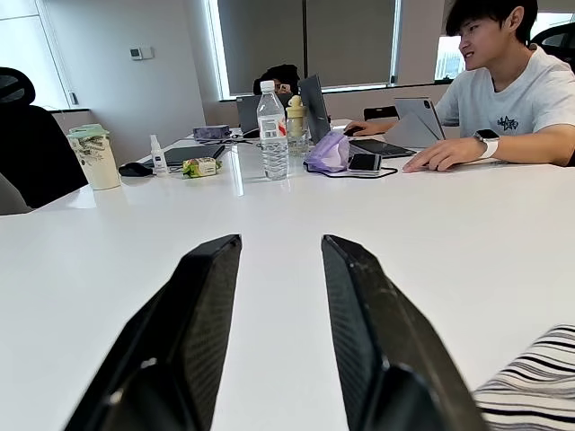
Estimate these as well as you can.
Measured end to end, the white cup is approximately 0.151m.
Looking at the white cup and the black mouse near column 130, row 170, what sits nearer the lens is the white cup.
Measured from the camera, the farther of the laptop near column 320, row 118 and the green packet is the laptop.
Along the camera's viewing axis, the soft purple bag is 0.675m out.
